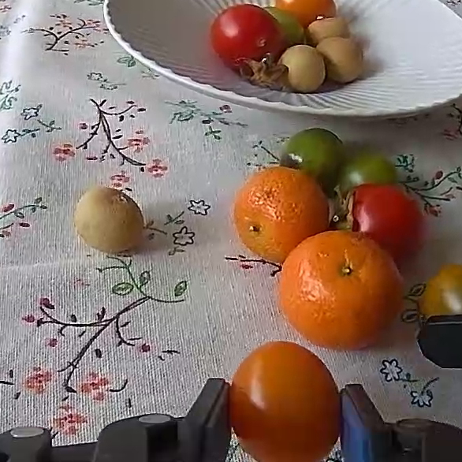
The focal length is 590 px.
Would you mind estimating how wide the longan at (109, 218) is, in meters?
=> 0.028
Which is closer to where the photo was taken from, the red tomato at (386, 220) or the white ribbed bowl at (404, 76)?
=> red tomato
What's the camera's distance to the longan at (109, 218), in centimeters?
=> 20.7
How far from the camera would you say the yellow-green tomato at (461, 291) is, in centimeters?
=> 18.7
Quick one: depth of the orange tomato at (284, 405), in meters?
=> 0.136
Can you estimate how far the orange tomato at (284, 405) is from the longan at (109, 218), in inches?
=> 4.2
